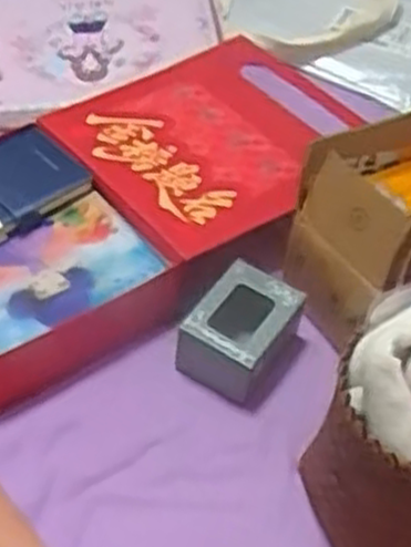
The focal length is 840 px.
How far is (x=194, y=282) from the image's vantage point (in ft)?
2.842

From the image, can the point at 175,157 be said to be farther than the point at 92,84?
No

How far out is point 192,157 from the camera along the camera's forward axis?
987 millimetres

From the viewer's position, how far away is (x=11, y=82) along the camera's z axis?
1150 mm

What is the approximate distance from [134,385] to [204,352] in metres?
0.076

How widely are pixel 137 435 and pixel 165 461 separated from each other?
3.6 cm

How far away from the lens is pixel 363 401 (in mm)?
616

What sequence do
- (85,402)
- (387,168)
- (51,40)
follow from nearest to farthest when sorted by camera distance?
(85,402)
(387,168)
(51,40)

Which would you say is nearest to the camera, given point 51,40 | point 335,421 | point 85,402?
point 335,421

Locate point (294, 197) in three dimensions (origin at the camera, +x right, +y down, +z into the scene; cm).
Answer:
(9.4, -8.0, 92.8)

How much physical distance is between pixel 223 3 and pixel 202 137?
1.300 ft

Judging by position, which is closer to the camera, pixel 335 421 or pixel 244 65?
pixel 335 421

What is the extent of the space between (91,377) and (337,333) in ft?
0.856

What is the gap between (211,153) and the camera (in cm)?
100.8

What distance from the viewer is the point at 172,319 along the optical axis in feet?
2.768

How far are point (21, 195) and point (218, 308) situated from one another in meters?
0.246

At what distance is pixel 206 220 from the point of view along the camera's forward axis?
0.916m

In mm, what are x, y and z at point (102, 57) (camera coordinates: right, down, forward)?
(-145, -302, 1191)

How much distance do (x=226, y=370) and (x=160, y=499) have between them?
14.3cm

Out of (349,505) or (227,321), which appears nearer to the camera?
(349,505)

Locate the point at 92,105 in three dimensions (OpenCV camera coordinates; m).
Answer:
(-0.142, -0.209, 1.058)

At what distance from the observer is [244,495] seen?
2.520 ft

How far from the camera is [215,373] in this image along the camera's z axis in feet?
2.721
